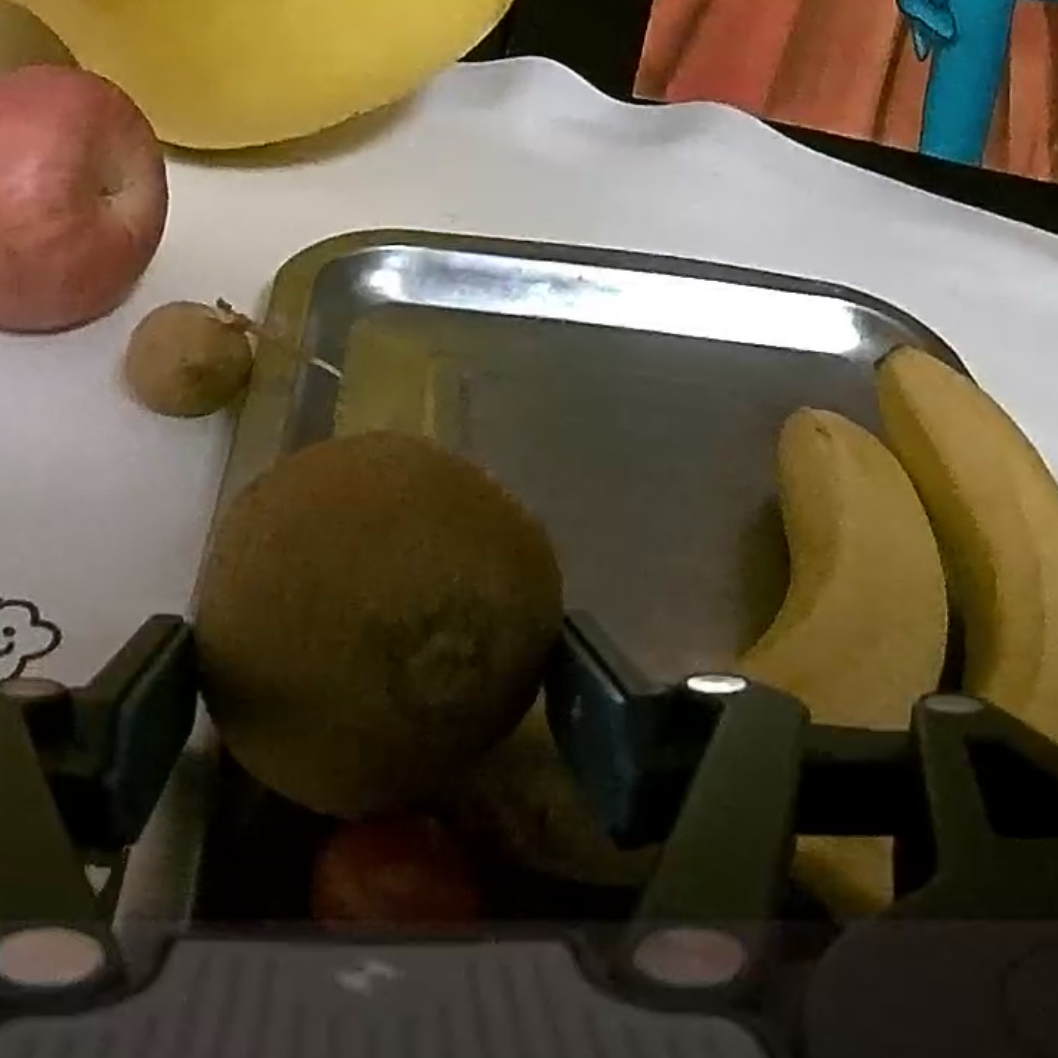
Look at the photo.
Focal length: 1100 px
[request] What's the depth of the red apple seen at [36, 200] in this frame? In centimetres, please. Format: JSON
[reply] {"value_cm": 25.6}
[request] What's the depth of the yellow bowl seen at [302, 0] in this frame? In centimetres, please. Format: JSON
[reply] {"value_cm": 32.1}
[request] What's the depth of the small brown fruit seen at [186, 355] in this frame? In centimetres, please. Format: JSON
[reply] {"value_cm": 25.6}
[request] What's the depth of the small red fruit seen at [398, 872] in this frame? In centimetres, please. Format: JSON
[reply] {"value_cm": 14.6}
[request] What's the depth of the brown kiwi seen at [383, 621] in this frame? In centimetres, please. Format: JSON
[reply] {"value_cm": 13.2}
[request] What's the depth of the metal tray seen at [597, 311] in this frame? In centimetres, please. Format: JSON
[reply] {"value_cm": 32.4}
